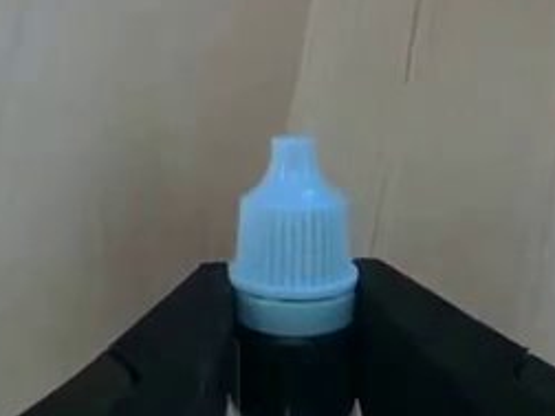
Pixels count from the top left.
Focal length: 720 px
Looking at this photo, what's the depth of the white cap, in cm? Round it. That's 9 cm.
Please tell me how long the white cap is. Report lengths in cm. Round it. It's 2 cm long.
I'm wondering whether the white cap is less wide than 3.3 cm. Answer yes or no. Yes.
